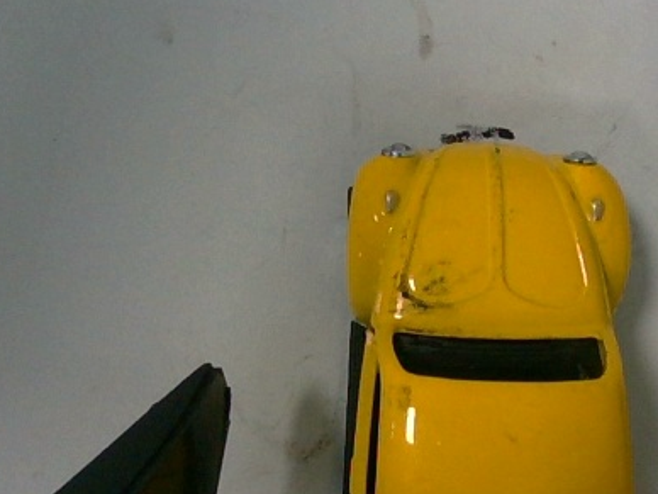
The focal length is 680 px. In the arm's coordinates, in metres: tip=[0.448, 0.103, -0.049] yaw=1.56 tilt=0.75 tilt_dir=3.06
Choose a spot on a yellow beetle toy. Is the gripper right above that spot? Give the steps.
Yellow beetle toy: at (490, 313)
Going straight down, the gripper lands at: (467, 370)
Error right in the image ≈ 0.003 m
Error up in the image ≈ 0.008 m
Image right, in the arm's axes = (cos(yaw), sin(yaw)) = (cos(1.56), sin(1.56)) = (0.011, 1.000)
Image up, in the arm's axes = (-sin(yaw), cos(yaw)) = (-1.000, 0.011)
Move = error right × image right + error up × image up = 0.003 × (0.011, 1.000) + 0.008 × (-1.000, 0.011) = (-0.008, 0.003) m
Goal = tip + move = (0.448, 0.103) + (-0.008, 0.003) = (0.440, 0.106) m
Distance to move = √((-0.008)² + 0.003²) = 0.009 m
Lined up (within 0.02 m)? 0.009 < 0.02, so yes
